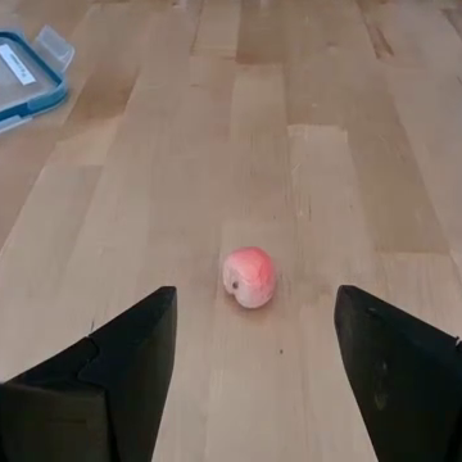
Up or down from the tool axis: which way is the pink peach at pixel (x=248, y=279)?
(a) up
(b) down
b
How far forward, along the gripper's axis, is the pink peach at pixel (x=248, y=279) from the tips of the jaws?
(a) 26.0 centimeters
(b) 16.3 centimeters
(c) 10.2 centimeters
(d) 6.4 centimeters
c
